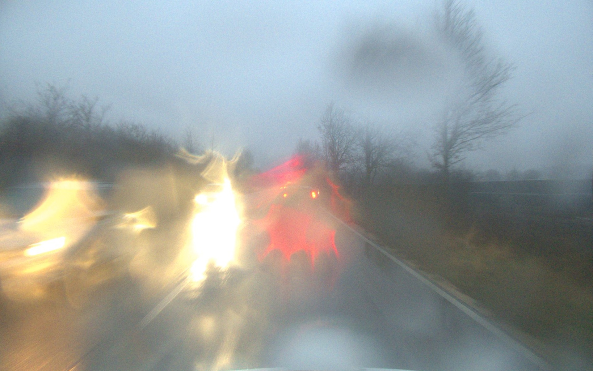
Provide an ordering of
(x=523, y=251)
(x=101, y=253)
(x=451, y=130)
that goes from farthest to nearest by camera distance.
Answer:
(x=451, y=130), (x=523, y=251), (x=101, y=253)

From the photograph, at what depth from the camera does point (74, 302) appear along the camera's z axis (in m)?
7.34

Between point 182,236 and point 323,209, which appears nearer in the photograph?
point 182,236

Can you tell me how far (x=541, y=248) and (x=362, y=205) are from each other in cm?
2344

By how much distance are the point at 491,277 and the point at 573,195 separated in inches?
161

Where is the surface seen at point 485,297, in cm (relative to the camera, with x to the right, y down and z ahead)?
(264, 156, 712)

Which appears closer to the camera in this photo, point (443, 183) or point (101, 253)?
point (101, 253)

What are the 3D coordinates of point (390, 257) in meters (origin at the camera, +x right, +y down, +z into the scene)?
(1.95, 1.56, 10.87)

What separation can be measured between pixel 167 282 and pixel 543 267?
768 cm

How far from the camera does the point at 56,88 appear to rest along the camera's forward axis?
29942 mm

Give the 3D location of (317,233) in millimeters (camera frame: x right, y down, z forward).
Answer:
(617, 1862, 19222)

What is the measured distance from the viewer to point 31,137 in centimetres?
2084

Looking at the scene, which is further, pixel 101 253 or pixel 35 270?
pixel 101 253

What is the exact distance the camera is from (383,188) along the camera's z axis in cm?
3268

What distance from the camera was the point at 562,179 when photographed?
11.4 metres

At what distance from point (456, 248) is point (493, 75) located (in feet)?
25.4

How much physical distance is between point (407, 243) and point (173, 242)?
6284 millimetres

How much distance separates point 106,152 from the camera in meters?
27.7

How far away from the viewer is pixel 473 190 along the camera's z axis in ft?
60.2

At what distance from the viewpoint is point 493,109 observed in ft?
62.1

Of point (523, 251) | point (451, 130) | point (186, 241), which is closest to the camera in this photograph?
point (523, 251)

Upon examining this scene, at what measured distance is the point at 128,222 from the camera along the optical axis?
883 cm

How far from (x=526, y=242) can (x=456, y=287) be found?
5.59 meters
